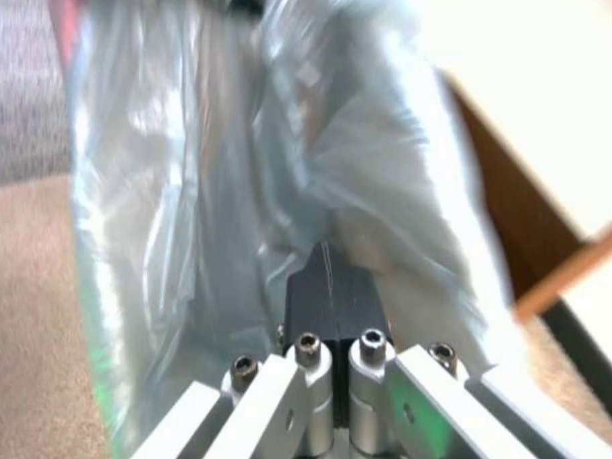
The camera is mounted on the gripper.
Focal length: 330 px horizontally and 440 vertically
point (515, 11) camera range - 28.9 cm
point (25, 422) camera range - 31.3 cm
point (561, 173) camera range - 28.4 cm
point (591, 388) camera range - 61.3 cm
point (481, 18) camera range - 31.4 cm
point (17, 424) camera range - 30.9 cm
